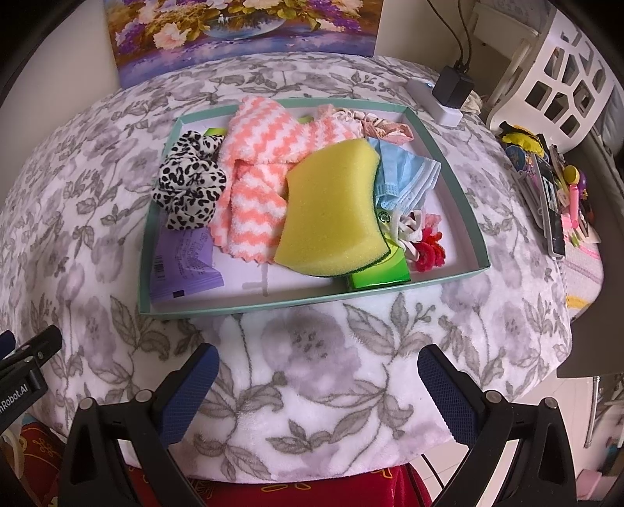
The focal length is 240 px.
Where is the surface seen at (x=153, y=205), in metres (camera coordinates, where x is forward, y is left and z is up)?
(0.166, 0.140, 0.060)

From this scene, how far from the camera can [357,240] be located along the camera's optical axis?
129 mm

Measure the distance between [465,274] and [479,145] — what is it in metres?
0.284

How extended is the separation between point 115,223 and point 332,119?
25.1 cm

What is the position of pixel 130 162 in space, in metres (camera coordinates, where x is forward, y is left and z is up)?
(0.212, 0.238, 0.144)

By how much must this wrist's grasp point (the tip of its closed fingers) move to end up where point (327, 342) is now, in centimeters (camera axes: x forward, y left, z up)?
(4.0, -0.7, -1.3)

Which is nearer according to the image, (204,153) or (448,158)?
(204,153)

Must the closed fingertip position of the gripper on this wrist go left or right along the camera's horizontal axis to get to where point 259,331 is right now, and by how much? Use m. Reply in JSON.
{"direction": "left", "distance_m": 0.042}

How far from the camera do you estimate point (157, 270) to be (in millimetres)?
146

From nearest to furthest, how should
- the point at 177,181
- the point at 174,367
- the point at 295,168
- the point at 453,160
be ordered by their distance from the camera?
the point at 177,181, the point at 174,367, the point at 295,168, the point at 453,160

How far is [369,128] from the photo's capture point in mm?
213

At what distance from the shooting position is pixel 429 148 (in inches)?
8.98

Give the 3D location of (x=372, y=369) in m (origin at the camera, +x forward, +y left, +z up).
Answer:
(0.165, -0.042, -0.070)

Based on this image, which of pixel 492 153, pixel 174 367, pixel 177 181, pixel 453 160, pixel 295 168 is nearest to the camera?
pixel 177 181

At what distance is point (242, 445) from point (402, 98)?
0.485m

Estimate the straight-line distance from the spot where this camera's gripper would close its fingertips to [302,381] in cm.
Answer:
5.1

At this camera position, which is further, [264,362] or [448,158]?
[448,158]

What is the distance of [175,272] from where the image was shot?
14.6 centimetres

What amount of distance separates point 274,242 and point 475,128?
1.377ft

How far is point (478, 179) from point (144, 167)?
424mm

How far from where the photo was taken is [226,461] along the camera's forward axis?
0.130 metres

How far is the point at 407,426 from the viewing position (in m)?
0.151

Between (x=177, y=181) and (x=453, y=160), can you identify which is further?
(x=453, y=160)

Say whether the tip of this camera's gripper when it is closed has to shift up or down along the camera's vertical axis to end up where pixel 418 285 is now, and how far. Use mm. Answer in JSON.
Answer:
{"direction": "up", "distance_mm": 29}

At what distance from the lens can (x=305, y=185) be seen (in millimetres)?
165

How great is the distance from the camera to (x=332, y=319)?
0.176m

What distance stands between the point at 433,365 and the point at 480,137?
16.54 inches
